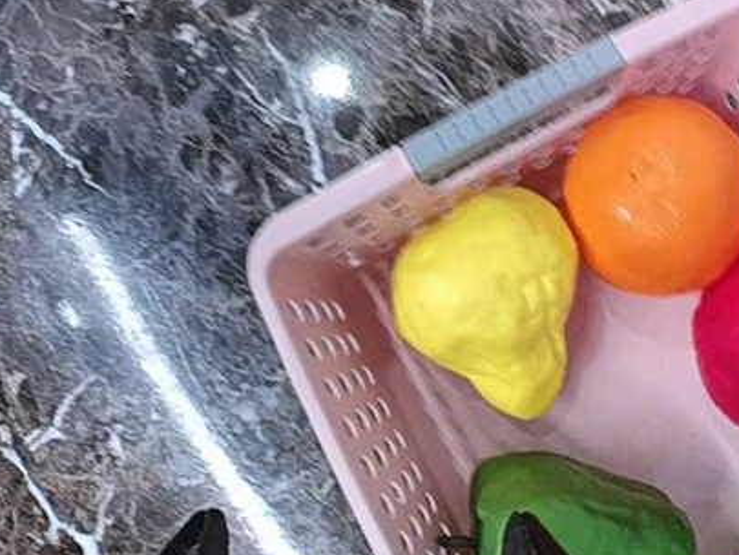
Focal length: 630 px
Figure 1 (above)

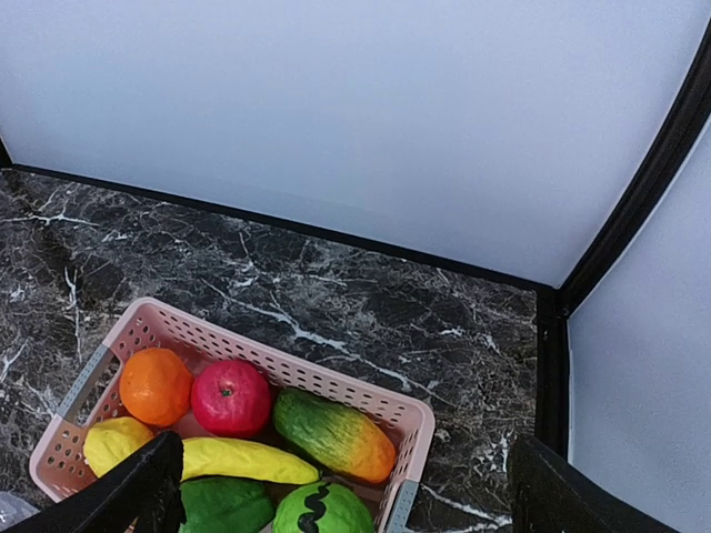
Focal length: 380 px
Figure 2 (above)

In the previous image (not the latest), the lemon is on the right.
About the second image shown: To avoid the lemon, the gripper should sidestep right.
